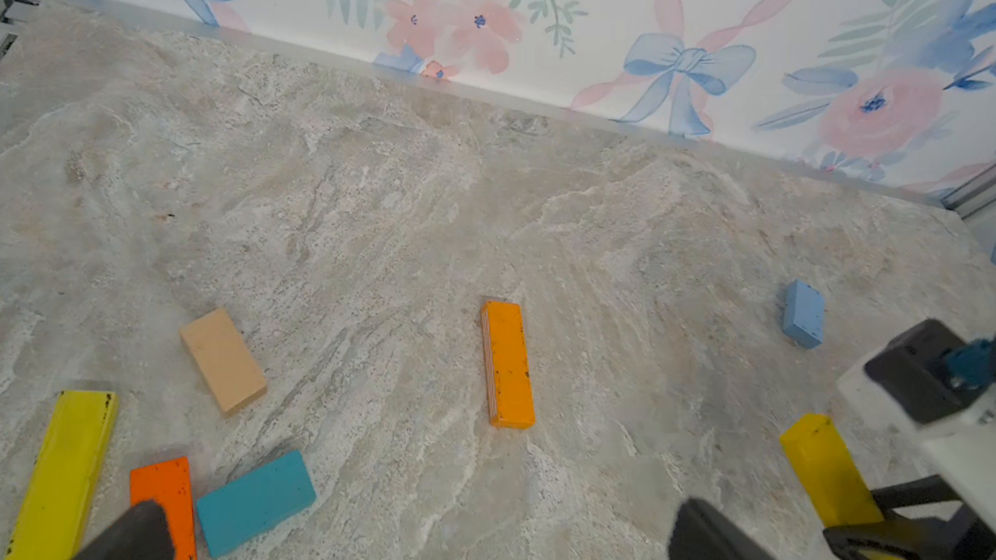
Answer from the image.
Suppose the teal block @ 239,511 leans over sideways onto the yellow block @ 66,469. Which side of the teal block @ 239,511 should be propped, right or left, camera's view? left
Judged from the camera's view, is the sentence 'the bare wood block @ 213,339 is not on the gripper's right' true or false? true
Turning the photo upside down by spinning it 180 degrees, on which side would the teal block @ 239,511 appear, left or right? right
If x were measured rightward from the left edge, which of the yellow block @ 66,469 and the image centre would have the higher x, the centre or the object? the centre
